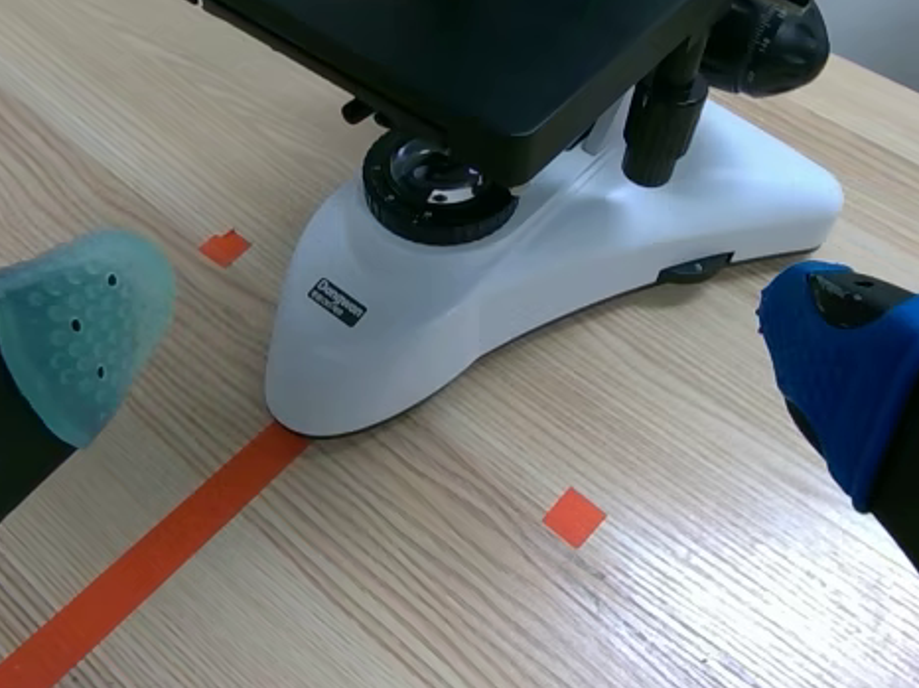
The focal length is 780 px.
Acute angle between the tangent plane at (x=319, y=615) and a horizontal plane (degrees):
0
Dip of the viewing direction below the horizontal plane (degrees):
57
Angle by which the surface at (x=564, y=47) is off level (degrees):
2
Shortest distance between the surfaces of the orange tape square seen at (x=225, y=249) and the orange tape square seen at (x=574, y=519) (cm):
19.7
